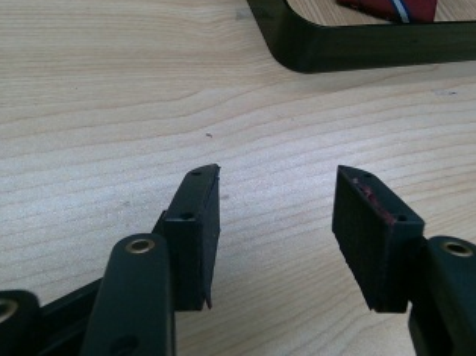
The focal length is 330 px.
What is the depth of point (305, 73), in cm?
18.0
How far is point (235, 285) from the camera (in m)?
0.120
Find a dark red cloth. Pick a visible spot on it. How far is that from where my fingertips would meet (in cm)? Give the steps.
Where the fingertips would meet: at (273, 196), depth ≈ 11.4 cm
Dark red cloth: at (396, 6), depth ≈ 19.4 cm
Forward = object depth - fingertip depth = 19.4 - 11.4 = 8.0 cm
Right of the fingertips ≈ 8.0 cm
Down from the fingertips ≈ -10.7 cm
Distance = √(forward² + right² + down²) = √(8.0² + 8.0² + (-10.7)²) = 15.6 cm
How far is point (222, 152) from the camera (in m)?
0.146
